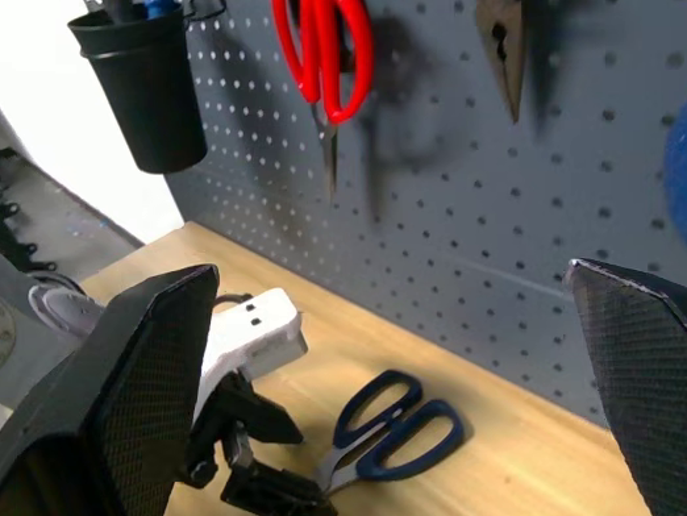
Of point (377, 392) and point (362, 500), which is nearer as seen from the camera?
point (362, 500)

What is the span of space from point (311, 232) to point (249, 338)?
0.215 metres

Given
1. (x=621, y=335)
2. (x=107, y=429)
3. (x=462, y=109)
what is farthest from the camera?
(x=462, y=109)

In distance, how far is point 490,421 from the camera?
358mm

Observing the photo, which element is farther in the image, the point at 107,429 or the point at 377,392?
the point at 377,392

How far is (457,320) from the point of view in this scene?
397mm

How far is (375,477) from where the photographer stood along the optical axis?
33.8cm

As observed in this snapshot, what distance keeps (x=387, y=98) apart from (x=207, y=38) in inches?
8.11

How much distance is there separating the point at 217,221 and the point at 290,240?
0.173m

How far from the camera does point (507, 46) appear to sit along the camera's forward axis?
0.736ft

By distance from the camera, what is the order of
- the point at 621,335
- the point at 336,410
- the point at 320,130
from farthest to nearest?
the point at 336,410, the point at 320,130, the point at 621,335

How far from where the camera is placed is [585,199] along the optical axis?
0.852 feet

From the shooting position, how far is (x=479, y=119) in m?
0.276

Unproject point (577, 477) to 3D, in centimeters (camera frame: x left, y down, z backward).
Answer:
(-14.0, 13.1, -31.0)

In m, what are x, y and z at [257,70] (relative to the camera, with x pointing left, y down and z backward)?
(0.069, -0.150, -0.411)

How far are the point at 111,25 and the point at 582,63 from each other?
312 millimetres

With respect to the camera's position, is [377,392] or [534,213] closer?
[534,213]

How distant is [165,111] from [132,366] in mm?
365

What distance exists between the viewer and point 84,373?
0.064 meters

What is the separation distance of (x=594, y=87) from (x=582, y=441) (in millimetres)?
222

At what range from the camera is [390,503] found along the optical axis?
0.325m

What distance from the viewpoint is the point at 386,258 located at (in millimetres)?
424

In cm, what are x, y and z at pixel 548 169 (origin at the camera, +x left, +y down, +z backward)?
(-10.5, -4.6, -26.5)
